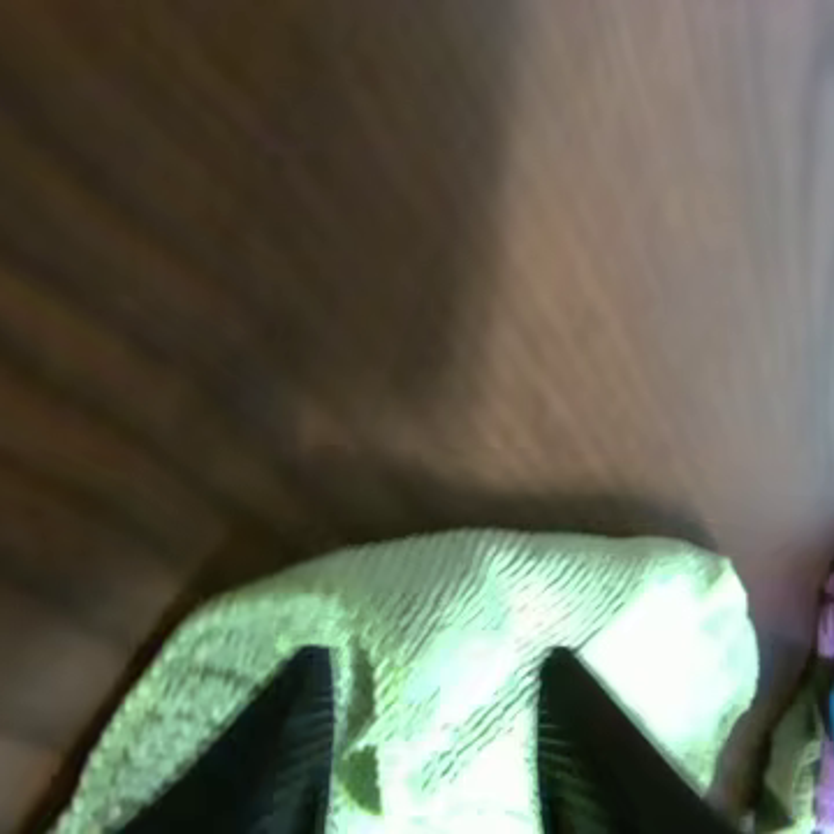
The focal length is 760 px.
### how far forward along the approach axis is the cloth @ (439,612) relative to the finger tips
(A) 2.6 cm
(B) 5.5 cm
(A)

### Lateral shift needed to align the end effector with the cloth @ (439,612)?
Right: 0.3 cm.

